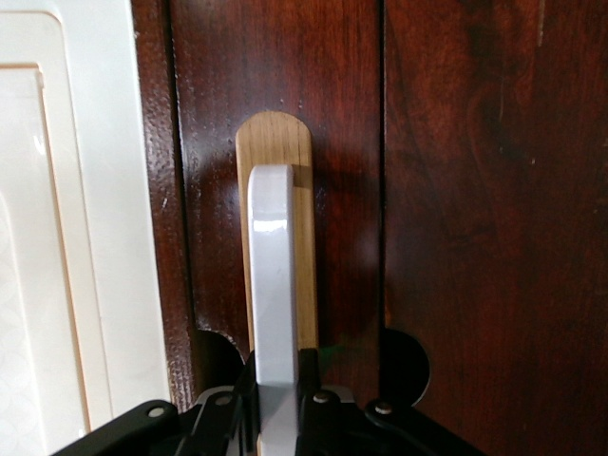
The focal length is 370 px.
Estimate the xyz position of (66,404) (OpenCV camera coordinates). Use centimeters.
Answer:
(-11.2, 8.0, 17.0)

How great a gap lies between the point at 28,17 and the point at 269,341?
0.481ft

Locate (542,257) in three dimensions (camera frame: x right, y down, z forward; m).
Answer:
(0.093, 0.010, 0.144)

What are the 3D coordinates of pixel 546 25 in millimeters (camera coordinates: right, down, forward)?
(83, -72, 126)

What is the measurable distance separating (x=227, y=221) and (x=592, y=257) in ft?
0.47

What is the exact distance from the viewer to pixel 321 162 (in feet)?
0.46

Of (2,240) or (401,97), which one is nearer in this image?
(401,97)

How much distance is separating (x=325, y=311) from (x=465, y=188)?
73mm

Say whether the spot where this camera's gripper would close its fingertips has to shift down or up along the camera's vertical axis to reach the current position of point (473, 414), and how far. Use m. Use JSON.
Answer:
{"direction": "down", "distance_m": 0.026}

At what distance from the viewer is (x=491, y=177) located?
0.451 feet

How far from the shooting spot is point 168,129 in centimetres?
14.1

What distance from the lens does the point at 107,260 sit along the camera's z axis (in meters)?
0.15

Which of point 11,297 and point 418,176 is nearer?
point 418,176

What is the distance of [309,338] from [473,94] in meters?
0.11

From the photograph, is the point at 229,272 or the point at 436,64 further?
the point at 229,272

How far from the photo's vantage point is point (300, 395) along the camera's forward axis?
123 mm

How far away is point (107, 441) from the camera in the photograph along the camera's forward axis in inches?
3.73

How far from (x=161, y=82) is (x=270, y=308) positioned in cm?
9.3

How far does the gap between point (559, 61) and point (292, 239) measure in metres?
0.11

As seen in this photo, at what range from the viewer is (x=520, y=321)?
5.89 inches

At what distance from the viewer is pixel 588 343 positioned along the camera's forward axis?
0.494 ft

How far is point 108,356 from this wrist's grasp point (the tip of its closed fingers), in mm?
76

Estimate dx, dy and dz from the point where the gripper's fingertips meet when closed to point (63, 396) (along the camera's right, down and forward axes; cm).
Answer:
(-10.1, 2.3, 0.6)

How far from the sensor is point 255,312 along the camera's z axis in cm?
12.2

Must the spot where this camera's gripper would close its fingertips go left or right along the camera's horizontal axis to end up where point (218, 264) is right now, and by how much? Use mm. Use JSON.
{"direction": "left", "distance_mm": 24}
